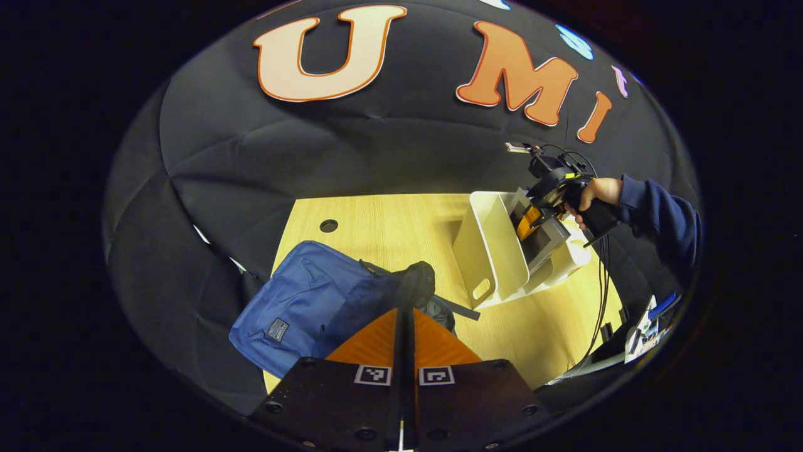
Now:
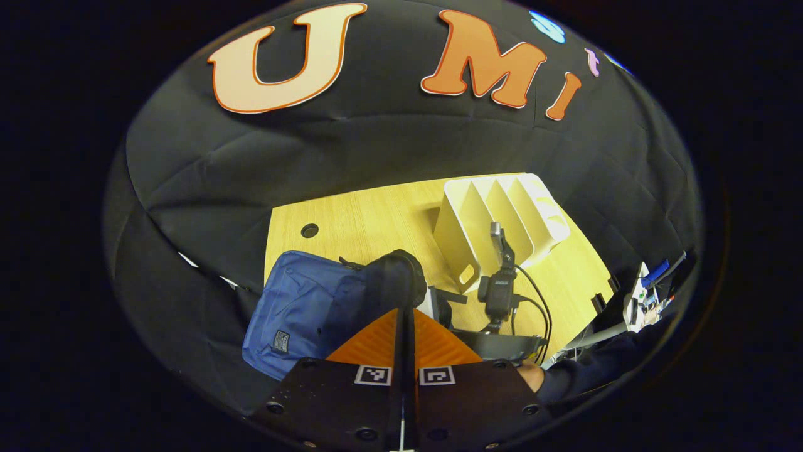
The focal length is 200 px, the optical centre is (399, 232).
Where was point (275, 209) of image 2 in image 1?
[298, 201]
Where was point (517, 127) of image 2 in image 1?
[547, 147]
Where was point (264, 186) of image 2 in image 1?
[291, 175]
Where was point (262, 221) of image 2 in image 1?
[283, 210]
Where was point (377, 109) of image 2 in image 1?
[412, 113]
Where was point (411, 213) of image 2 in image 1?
[433, 223]
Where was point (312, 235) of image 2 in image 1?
[331, 230]
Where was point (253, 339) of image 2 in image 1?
[246, 322]
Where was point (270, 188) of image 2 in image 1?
[296, 177]
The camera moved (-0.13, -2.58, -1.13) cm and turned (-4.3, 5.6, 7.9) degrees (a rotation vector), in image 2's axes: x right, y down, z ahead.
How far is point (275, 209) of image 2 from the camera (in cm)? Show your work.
In image 1: (298, 201)
Lens distortion: too large to triangulate
Depth by eye ≈ 64.1 cm
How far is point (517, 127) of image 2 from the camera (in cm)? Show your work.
In image 1: (547, 147)
Lens distortion: too large to triangulate
Depth by eye ≈ 53.4 cm
